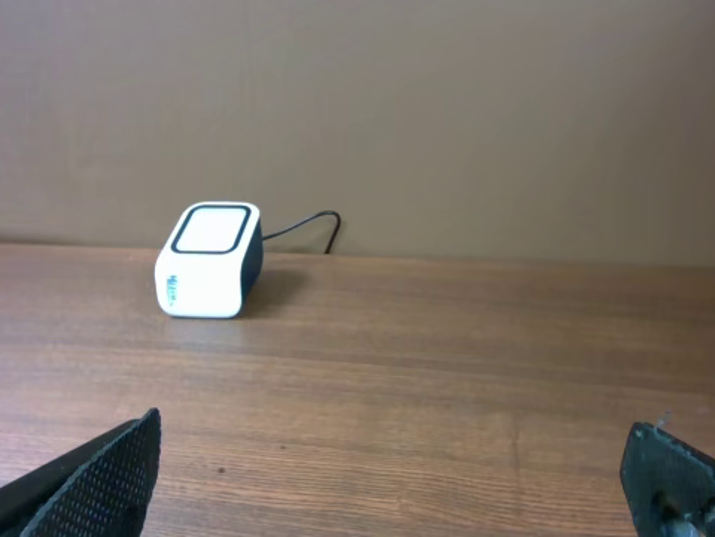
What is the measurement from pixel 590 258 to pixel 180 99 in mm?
549

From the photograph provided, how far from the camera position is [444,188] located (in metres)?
0.594

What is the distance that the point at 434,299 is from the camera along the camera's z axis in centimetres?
53.1

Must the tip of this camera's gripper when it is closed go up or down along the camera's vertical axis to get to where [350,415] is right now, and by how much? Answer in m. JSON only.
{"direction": "down", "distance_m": 0.078}

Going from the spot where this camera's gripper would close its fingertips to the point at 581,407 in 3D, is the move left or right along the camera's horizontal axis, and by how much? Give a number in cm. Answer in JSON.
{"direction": "right", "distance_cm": 16.9}

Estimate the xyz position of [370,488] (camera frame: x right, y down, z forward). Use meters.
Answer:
(0.009, 0.141, 0.310)

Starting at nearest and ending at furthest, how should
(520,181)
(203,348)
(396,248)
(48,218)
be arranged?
(203,348)
(520,181)
(396,248)
(48,218)

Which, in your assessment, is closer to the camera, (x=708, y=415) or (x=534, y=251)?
(x=708, y=415)

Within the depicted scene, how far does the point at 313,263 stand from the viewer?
2.060 feet

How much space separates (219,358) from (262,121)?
300mm

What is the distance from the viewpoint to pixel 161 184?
0.654 meters

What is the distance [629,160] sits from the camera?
0.543 m

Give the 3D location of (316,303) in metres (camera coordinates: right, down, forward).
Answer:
(-0.043, 0.038, 0.530)

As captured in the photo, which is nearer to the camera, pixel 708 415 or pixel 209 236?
pixel 708 415

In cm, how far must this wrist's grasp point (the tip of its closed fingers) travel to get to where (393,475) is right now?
24.7

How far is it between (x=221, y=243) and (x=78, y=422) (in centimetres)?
20.8

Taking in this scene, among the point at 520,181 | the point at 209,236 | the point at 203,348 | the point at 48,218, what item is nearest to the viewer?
the point at 203,348

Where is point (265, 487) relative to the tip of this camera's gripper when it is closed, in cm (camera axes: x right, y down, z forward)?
(-6.5, 10.6, 22.1)

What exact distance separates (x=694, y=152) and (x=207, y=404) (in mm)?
577

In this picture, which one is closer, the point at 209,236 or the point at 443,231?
the point at 209,236

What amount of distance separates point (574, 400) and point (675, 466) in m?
0.331

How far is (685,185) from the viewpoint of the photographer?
54.4cm

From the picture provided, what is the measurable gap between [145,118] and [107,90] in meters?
0.053

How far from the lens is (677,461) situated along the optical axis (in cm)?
7.4

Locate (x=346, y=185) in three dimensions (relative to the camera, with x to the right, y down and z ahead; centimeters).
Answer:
(-1.3, -10.5, 61.4)

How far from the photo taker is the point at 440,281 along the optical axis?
0.568 m

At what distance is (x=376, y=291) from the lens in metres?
0.550
